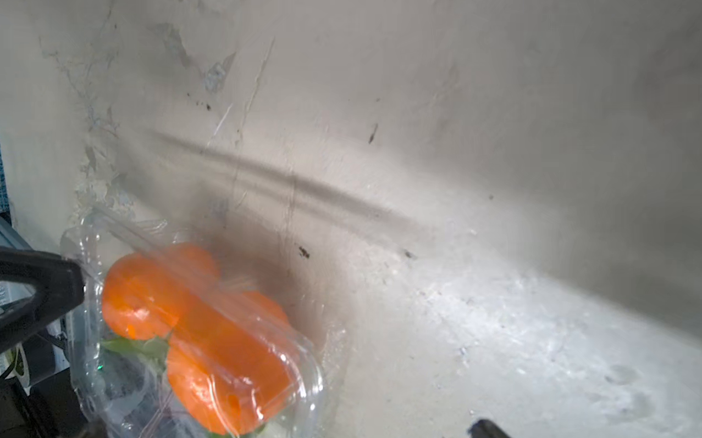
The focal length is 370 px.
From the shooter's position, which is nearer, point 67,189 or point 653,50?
point 653,50

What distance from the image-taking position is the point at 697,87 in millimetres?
115

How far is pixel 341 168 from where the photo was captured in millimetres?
170

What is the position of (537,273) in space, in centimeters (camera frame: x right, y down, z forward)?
(6.3, 1.8, 14.1)

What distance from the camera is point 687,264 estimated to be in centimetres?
12.3

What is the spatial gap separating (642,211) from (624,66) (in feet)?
0.13

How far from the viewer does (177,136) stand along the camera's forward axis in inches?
8.66

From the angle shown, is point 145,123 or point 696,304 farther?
point 145,123

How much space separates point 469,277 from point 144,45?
0.736ft

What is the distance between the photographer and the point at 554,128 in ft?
0.43

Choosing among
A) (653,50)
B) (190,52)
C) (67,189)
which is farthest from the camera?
(67,189)

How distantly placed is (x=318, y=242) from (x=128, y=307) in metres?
0.10

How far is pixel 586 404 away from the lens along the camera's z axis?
0.466 ft

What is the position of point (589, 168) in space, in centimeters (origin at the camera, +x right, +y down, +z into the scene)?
(7.1, -1.4, 12.9)

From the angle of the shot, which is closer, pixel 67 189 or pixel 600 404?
pixel 600 404

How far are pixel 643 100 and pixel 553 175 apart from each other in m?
0.03

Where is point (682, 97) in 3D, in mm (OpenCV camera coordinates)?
(87, -30, 117)

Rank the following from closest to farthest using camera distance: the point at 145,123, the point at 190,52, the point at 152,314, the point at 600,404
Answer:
the point at 600,404 < the point at 152,314 < the point at 190,52 < the point at 145,123

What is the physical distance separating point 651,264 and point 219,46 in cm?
19.6

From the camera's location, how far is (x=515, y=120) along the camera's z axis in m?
0.14

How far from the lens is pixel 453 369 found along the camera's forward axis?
162mm

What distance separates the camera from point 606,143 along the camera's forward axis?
4.95 inches

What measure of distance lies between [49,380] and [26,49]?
0.29 m
